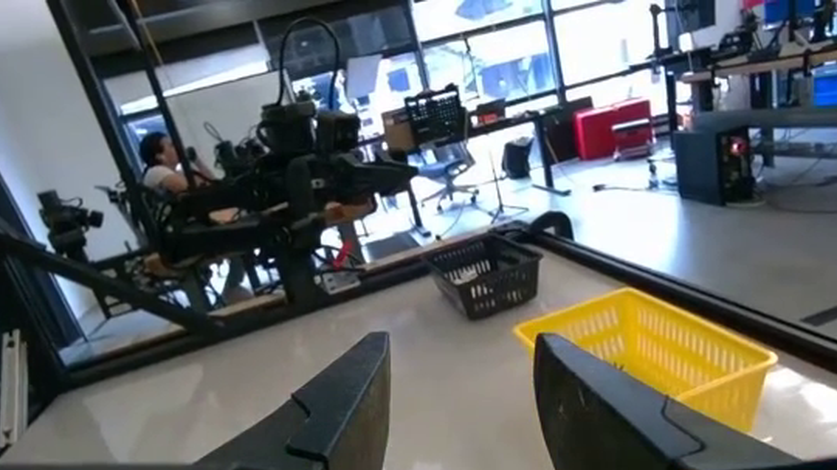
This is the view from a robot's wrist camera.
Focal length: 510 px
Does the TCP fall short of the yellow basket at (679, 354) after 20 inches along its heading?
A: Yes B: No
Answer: B
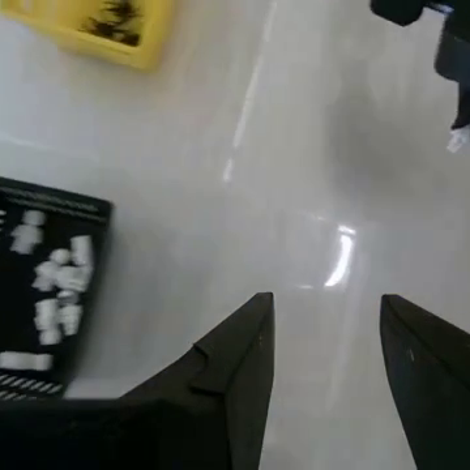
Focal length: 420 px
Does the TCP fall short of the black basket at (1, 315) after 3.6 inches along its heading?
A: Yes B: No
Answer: A
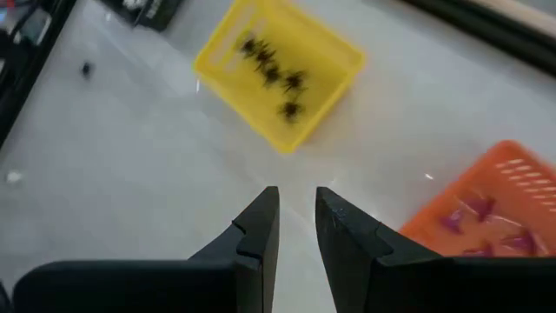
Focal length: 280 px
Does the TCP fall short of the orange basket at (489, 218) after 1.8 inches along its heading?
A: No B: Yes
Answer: B
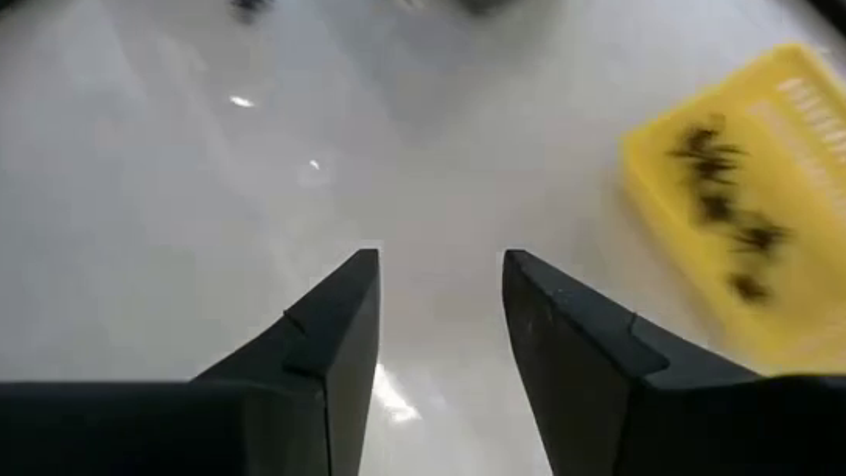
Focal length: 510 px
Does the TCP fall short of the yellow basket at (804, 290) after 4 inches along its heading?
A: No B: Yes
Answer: B
